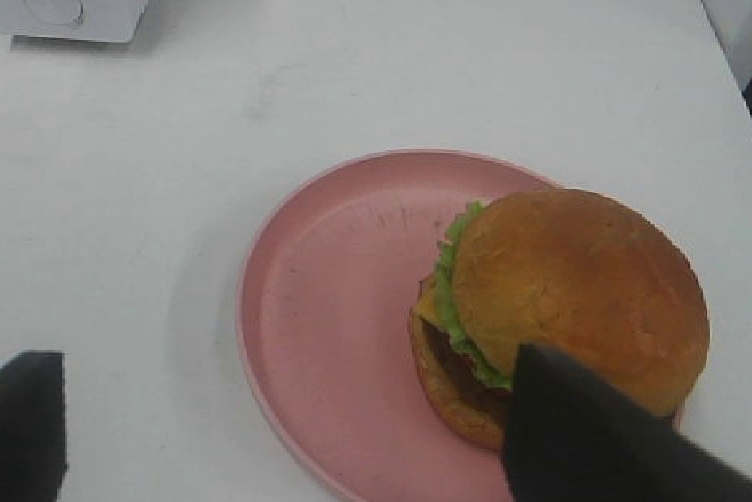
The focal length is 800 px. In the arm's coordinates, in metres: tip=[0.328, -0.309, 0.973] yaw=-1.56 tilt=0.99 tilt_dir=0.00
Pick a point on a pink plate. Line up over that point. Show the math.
Pink plate: at (328, 326)
Where the gripper would land: below the image
Error right in the image ≈ 0.031 m
Error up in the image ≈ 0.138 m
Image right, in the arm's axes = (cos(yaw), sin(yaw)) = (cos(-1.56), sin(-1.56)) = (0.011, -1.000)
Image up, in the arm's axes = (-sin(yaw), cos(yaw)) = (1.000, 0.011)
Move = error right · image right + error up · image up = 0.031 · (0.011, -1.000) + 0.138 · (1.000, 0.011) = (0.138, -0.029) m
Goal = tip + move = (0.328, -0.309) + (0.138, -0.029) = (0.466, -0.338) m
Length of the move = √(0.138² + (-0.029)²) = 0.141 m
Lined up already (within 0.02 m)? 0.141 ≥ 0.02, so no
